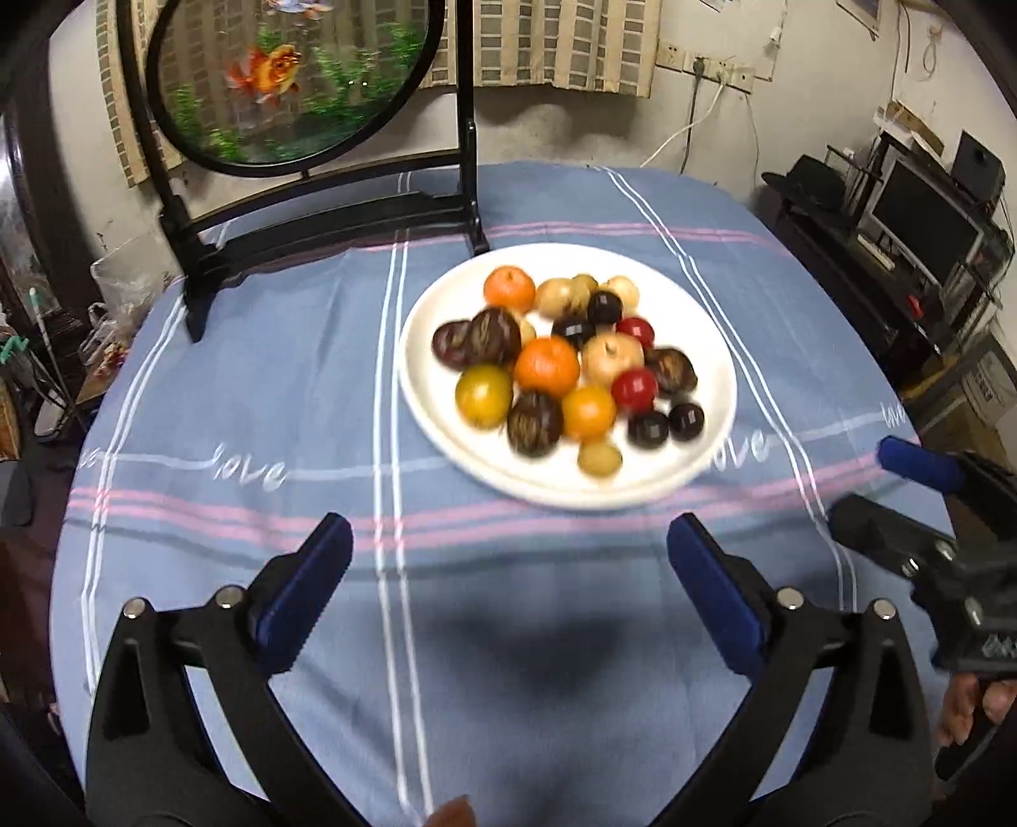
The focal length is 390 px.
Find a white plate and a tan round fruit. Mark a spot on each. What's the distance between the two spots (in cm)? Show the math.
White plate: at (513, 478), depth ~ 22.5 cm
Tan round fruit: at (598, 457), depth ~ 23.2 cm
Offset in the image plane ~ 5.3 cm
Depth offset = 23.2 - 22.5 = 0.7 cm
Distance = sqrt(offset in the image plane**2 + depth offset**2) = sqrt(5.3**2 + 0.7**2) = 5.3 cm
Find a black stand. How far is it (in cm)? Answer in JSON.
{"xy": [210, 268], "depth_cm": 34.7}
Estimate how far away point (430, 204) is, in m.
0.379
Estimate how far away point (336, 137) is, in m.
0.290
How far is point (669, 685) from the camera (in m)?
0.171
